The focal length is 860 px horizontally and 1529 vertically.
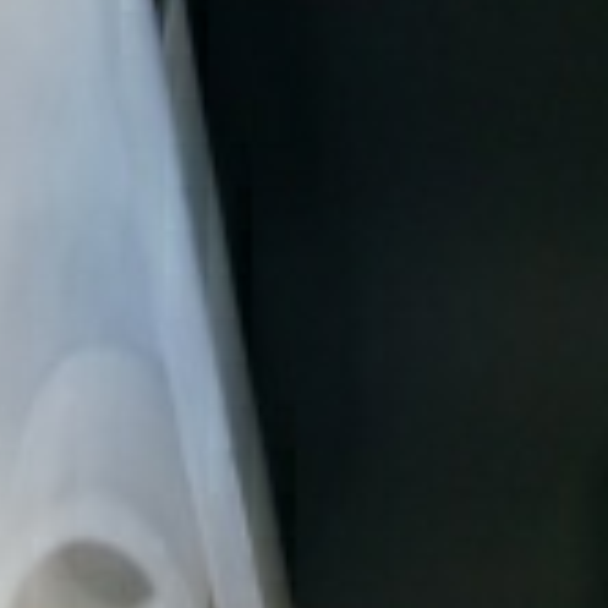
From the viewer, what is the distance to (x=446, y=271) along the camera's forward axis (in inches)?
5.63

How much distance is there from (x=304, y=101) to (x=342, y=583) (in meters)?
0.05

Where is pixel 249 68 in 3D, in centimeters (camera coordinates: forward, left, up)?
(13.2, 0.8, 2.0)

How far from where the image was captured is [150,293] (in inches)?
5.45

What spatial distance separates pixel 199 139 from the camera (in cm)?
13.4

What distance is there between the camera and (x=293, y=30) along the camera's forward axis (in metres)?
0.13

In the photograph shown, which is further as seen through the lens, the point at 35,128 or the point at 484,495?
the point at 484,495

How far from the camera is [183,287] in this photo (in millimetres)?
138

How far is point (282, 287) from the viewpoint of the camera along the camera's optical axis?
0.14 meters

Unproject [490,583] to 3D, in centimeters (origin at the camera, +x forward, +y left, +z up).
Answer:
(15.8, -3.2, -2.7)

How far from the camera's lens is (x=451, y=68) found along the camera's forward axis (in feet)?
0.44

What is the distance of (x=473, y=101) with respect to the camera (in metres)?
0.14

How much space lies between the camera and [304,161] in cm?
13.7

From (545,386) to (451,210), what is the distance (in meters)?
0.02

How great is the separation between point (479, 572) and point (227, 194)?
0.193 feet

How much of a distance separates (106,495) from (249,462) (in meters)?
0.03

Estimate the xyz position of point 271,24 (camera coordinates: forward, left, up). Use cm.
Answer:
(13.1, 0.5, 2.4)

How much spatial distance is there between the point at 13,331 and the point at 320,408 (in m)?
0.05
